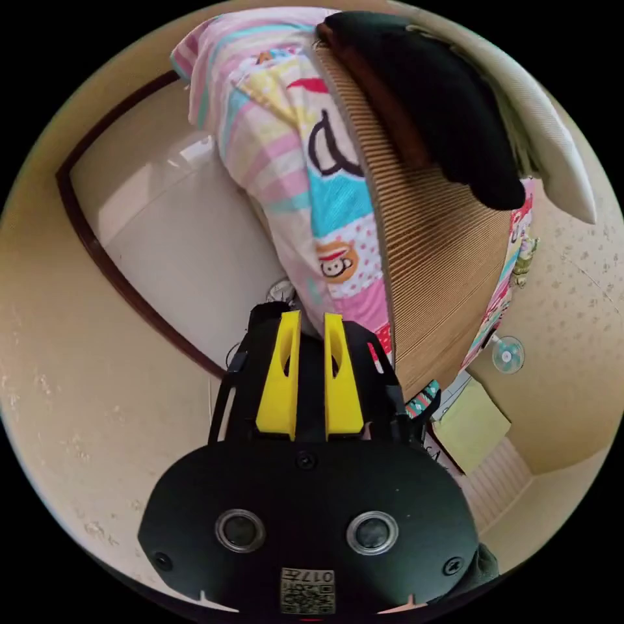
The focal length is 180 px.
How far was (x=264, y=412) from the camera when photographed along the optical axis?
0.065 m

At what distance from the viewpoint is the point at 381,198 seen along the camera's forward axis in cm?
18.7

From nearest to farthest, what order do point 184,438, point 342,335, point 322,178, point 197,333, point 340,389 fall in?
1. point 340,389
2. point 342,335
3. point 322,178
4. point 184,438
5. point 197,333

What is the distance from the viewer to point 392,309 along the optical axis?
31.6 centimetres

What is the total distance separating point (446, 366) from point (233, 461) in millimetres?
1116

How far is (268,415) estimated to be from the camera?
0.065 m

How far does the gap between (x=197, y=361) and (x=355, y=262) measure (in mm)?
914

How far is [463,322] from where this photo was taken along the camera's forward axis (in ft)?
1.899

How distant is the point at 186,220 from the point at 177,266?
187 mm

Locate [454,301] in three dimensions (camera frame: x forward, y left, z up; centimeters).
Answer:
(43.1, -40.2, 4.9)

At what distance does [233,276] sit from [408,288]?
0.673m

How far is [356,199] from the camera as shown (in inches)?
7.07

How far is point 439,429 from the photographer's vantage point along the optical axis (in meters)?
1.595

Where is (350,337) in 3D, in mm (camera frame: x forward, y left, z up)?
(102, -21, -10)

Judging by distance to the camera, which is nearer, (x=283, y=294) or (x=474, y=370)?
(x=283, y=294)

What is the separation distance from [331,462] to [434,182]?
1.134 feet

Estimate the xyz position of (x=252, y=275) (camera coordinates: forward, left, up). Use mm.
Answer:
(755, 264, 186)

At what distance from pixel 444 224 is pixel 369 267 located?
18.8 centimetres

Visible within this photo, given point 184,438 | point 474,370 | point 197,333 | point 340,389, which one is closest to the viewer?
point 340,389

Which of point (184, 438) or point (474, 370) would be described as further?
point (474, 370)

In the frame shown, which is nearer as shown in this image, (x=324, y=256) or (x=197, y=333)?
(x=324, y=256)

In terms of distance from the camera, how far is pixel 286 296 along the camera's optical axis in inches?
32.00

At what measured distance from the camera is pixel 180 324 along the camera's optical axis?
0.736 meters
